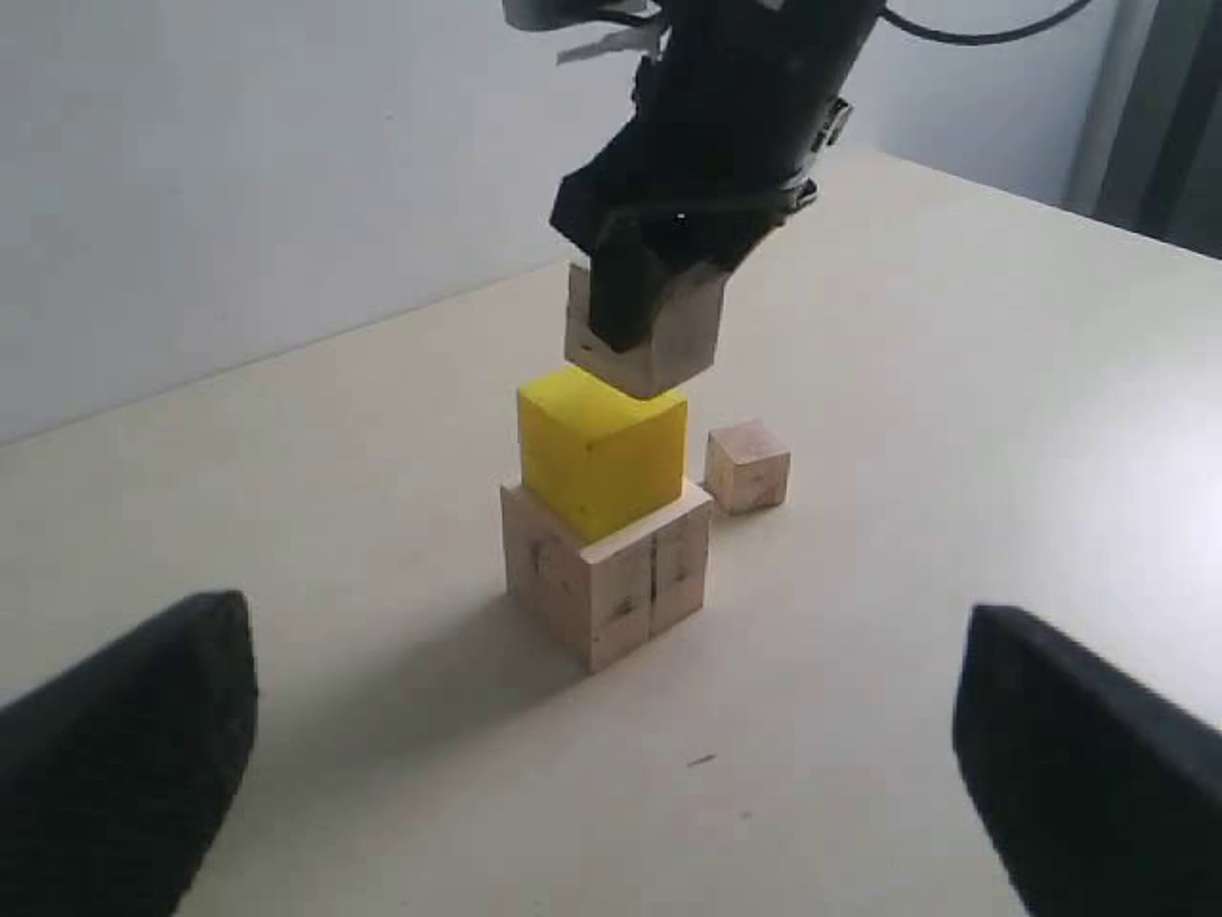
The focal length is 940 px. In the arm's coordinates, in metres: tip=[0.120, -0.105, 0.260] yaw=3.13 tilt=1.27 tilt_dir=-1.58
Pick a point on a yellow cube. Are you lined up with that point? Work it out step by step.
Yellow cube: at (604, 449)
Going straight down, the gripper lands: below the image
Gap right in the image ≈ -0.003 m
Gap up in the image ≈ 0.252 m
Image right, in the arm's axes = (cos(yaw), sin(yaw)) = (cos(3.13), sin(3.13)) = (-1.000, 0.012)
Image up, in the arm's axes = (-sin(yaw), cos(yaw)) = (-0.012, -1.000)
Move = gap right × image right + gap up × image up = -0.003 × (-1.000, 0.012) + 0.252 × (-0.012, -1.000) = (0.000, -0.252) m
New position = tip + move = (0.120, -0.105) + (0.000, -0.252) = (0.120, -0.357) m
Length of the move = √(0.000² + (-0.252)²) = 0.252 m
Lined up (within 0.02 m)? 0.252 ≥ 0.02, so no
